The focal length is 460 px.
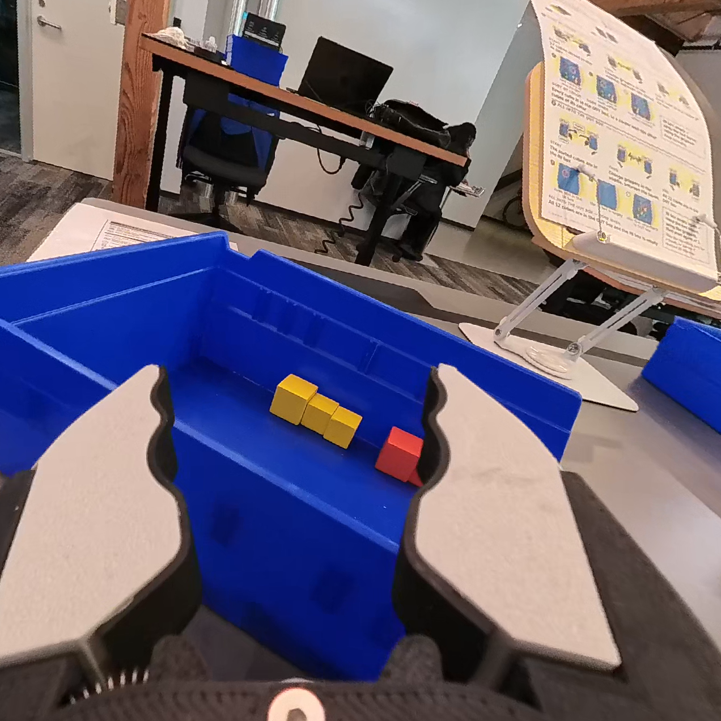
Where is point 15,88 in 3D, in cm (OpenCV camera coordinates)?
(-344.1, -265.9, 431.8)

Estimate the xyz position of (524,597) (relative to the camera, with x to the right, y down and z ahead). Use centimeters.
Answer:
(2.2, 3.4, 6.6)

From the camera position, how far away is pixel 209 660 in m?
0.17

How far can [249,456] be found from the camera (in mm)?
285

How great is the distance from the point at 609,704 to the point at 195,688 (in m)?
0.05

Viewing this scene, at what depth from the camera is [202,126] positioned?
9.647ft

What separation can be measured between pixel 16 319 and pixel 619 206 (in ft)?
2.03

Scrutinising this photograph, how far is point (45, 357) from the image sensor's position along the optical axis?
152 millimetres

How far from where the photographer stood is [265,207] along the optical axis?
15.522 ft

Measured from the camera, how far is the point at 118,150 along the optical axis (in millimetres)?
2407

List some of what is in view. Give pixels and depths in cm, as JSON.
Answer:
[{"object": "red cube", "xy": [399, 450], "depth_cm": 31.3}]

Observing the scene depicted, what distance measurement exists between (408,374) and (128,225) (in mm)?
454

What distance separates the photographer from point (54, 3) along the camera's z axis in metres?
3.04

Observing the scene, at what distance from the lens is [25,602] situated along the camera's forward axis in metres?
0.06
